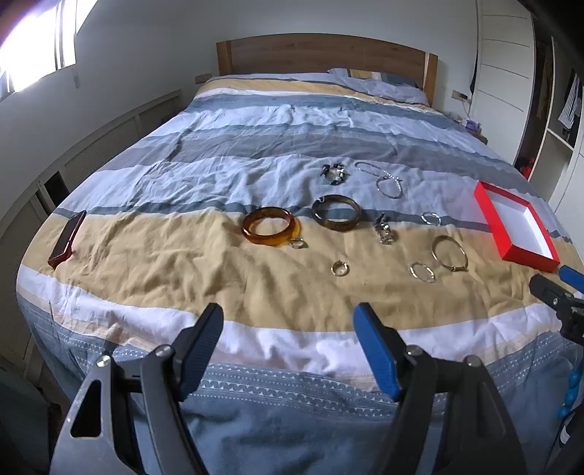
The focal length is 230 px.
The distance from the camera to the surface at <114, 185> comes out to 42.9 centimetres.
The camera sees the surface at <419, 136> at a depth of 63.6 centimetres.
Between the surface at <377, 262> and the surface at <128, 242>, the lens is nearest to the surface at <377, 262>.
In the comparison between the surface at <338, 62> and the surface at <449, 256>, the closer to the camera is the surface at <449, 256>.
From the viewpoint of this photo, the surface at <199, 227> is 31.6 centimetres away.
